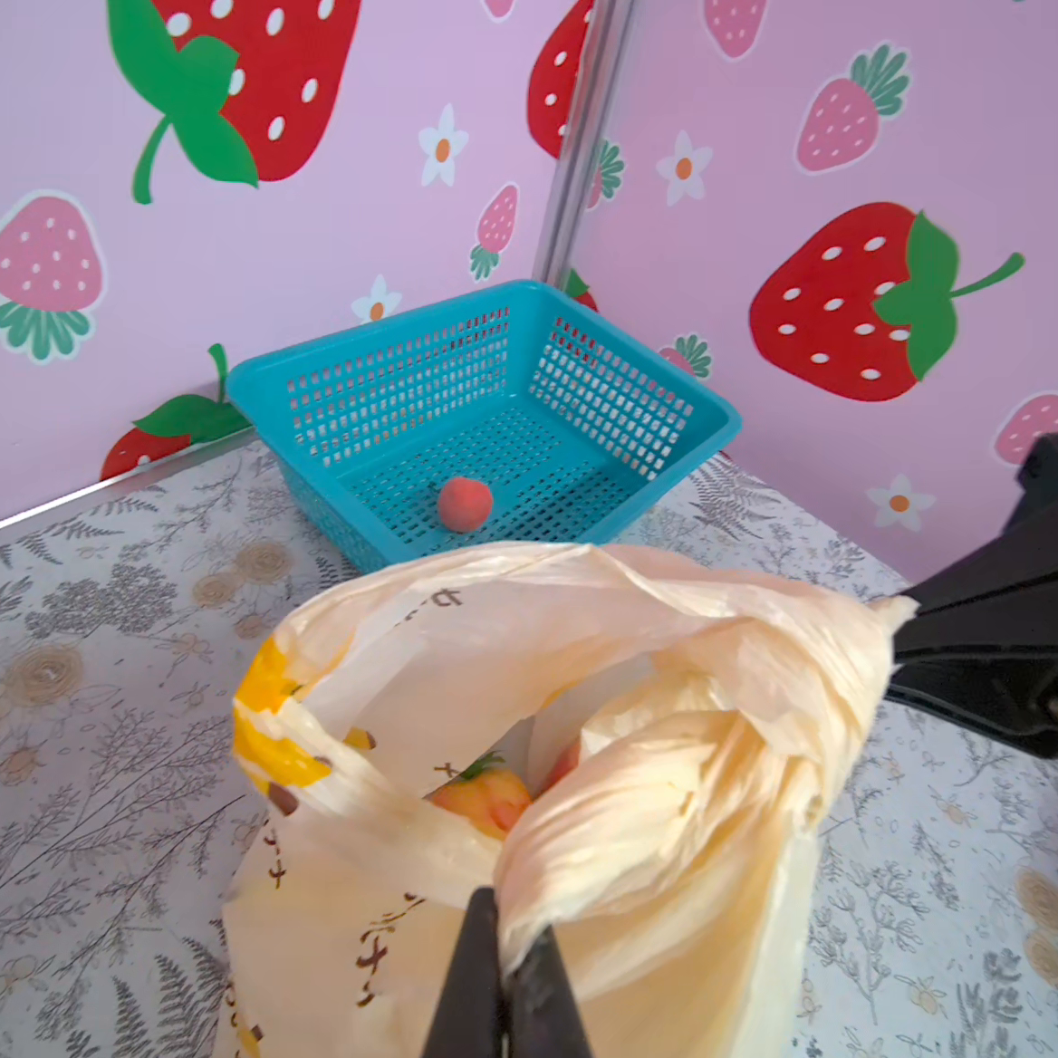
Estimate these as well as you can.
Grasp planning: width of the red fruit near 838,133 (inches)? 2.4in
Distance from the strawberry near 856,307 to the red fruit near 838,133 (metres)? 0.143m
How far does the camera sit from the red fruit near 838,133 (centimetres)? 54.7cm
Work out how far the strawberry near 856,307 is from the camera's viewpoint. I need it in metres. 0.595m
